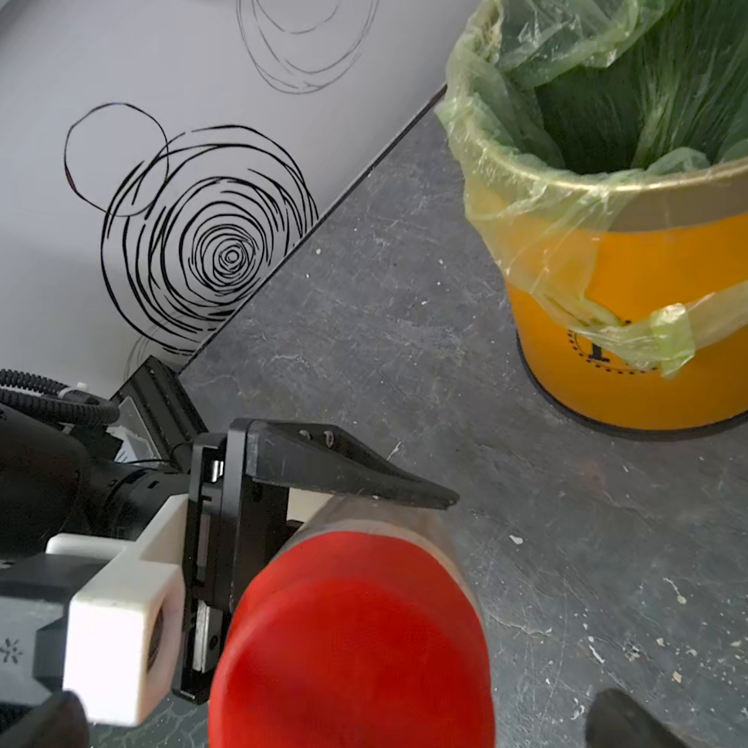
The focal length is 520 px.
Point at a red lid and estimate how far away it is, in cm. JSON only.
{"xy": [352, 706], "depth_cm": 11.1}
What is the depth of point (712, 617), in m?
0.370
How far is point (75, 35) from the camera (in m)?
0.524
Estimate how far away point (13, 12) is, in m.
0.490
